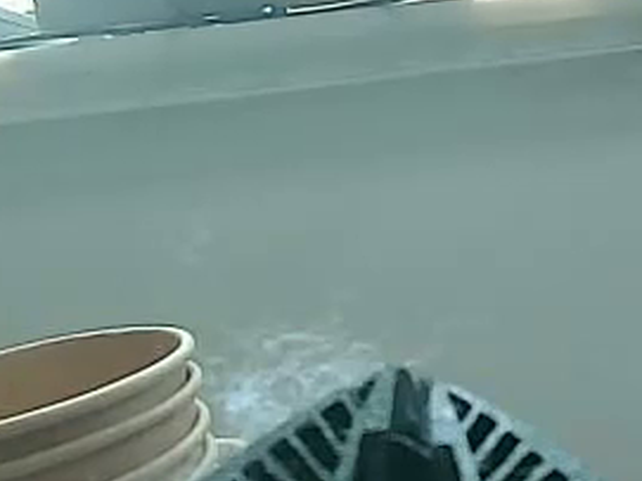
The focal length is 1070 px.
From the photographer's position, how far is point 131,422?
0.693ft

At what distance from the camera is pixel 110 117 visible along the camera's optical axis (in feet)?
1.630

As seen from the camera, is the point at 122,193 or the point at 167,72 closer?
the point at 167,72

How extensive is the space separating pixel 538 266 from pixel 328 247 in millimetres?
96

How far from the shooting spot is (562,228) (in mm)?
471

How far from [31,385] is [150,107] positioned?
0.245 meters

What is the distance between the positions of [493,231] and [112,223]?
0.174 metres

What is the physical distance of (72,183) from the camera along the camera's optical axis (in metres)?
0.506

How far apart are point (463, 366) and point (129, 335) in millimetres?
258

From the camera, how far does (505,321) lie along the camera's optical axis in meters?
0.483

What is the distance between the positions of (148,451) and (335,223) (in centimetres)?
28.1

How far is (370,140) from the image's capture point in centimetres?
47.9

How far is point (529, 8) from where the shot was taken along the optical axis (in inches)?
16.64

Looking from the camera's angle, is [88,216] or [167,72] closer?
[167,72]

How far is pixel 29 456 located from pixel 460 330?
12.13 inches

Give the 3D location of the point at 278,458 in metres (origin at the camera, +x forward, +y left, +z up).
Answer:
(0.114, 0.004, -0.023)

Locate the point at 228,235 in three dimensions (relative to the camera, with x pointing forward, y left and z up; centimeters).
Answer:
(49.9, 4.1, 0.2)

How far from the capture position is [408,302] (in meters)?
0.490

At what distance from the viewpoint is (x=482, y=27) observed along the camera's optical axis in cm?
42.8

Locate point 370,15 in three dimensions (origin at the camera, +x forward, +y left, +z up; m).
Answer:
(0.438, -0.020, 0.093)
